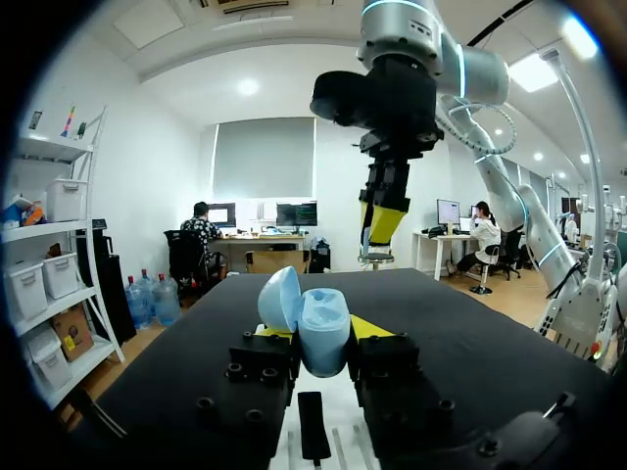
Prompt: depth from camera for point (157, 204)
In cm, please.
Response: 178.8 centimetres

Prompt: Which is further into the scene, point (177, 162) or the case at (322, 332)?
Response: point (177, 162)

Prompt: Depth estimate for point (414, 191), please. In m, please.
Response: 2.777 metres

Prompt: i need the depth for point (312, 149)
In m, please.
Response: 2.804 metres

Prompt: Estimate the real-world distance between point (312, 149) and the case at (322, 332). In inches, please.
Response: 119.5 inches

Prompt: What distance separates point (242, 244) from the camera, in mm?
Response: 2661 millimetres

